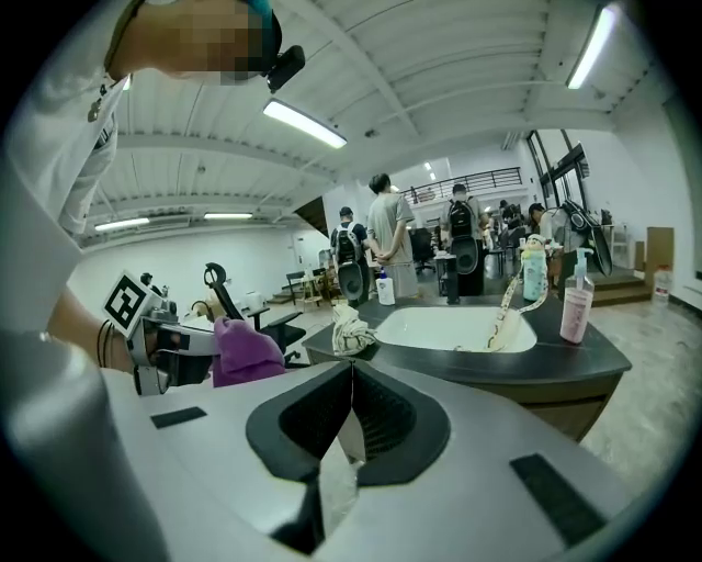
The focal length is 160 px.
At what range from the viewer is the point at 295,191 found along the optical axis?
146.03 inches

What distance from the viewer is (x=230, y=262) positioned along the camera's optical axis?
4.024m

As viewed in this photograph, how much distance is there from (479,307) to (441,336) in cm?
17.0

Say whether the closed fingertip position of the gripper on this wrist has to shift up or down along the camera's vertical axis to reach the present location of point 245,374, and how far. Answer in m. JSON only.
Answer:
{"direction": "down", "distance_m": 0.065}

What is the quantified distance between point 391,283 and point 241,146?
2.714 metres

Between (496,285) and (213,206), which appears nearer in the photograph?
(496,285)

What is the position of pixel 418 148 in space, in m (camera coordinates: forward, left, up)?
(2.279, -1.130, 2.202)

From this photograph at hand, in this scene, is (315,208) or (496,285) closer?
(496,285)

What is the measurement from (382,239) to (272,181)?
290.7 centimetres

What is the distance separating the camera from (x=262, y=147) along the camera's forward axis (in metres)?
1.915

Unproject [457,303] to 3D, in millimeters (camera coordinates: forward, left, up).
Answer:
(559, -399, -93)

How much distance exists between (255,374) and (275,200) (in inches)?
181.03

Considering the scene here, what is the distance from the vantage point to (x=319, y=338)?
500 millimetres

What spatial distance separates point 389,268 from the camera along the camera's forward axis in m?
1.539

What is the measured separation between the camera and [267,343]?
0.180 meters

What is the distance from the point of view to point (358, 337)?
0.374 meters

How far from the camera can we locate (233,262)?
4.077 meters

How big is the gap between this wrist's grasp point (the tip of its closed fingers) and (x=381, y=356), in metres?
0.286

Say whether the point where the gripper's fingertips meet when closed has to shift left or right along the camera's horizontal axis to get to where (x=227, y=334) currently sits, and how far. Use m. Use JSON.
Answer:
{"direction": "left", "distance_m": 0.134}

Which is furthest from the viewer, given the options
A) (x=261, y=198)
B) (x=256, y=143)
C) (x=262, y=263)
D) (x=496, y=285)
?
(x=262, y=263)

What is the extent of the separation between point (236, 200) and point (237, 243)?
1.485 meters

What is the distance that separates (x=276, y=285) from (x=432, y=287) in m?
4.533

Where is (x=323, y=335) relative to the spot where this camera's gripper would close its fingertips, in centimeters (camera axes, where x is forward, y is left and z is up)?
(41.2, 8.6, -13.1)

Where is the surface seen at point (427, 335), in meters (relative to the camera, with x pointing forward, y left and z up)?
(0.538, -0.266, -0.199)

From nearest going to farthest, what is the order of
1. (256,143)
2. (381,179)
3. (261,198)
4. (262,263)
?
(381,179) < (256,143) < (261,198) < (262,263)

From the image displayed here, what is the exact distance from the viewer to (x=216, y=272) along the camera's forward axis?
95.1 cm

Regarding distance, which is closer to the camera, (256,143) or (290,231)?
(256,143)
